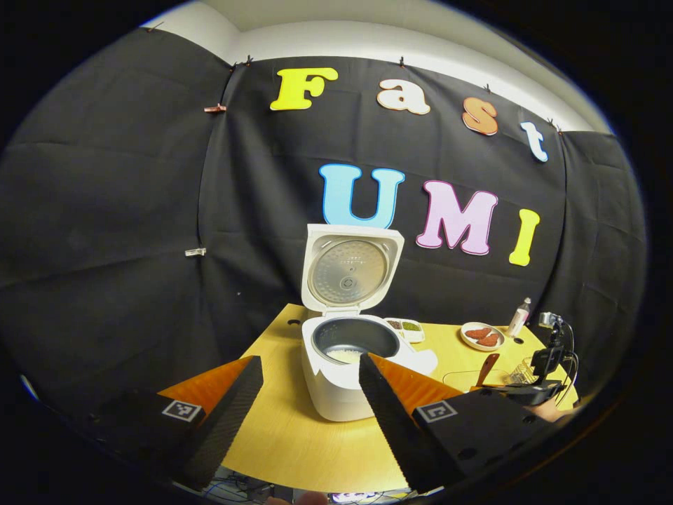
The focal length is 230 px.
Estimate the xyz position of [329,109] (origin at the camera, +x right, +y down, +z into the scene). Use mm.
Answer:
(-5, -676, 753)

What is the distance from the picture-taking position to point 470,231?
0.829m

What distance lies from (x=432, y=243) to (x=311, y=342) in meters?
0.656

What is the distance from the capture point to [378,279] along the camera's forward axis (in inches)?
22.22

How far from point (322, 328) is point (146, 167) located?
0.792m

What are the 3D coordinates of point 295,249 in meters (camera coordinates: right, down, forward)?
(-0.167, -0.015, 0.904)

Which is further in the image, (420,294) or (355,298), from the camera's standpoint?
(420,294)

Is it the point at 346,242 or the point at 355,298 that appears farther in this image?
the point at 355,298

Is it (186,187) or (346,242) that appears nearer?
(346,242)

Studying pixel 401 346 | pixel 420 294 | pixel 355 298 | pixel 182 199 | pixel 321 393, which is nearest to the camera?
pixel 321 393

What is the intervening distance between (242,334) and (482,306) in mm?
1197

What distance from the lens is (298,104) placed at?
0.747m

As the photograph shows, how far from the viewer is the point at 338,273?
528 mm

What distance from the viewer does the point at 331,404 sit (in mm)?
314

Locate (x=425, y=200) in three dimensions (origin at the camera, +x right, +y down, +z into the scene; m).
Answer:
(0.362, -0.235, 0.827)

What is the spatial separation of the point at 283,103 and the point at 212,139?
1.171 feet

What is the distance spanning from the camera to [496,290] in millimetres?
870

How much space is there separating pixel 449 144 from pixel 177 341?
4.857 ft

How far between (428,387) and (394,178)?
0.851 m

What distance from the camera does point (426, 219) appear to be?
84.3 centimetres

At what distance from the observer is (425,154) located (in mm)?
783

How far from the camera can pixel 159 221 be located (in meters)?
0.593

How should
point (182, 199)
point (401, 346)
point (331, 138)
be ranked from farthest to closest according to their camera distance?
point (331, 138)
point (182, 199)
point (401, 346)
